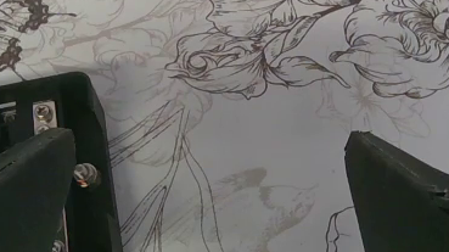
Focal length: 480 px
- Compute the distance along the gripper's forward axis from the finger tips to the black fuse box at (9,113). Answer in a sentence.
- Along the tool axis, the black fuse box at (9,113) sits beyond the tool tip by 4.0 centimetres.
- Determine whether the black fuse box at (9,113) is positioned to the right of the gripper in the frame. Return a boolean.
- False
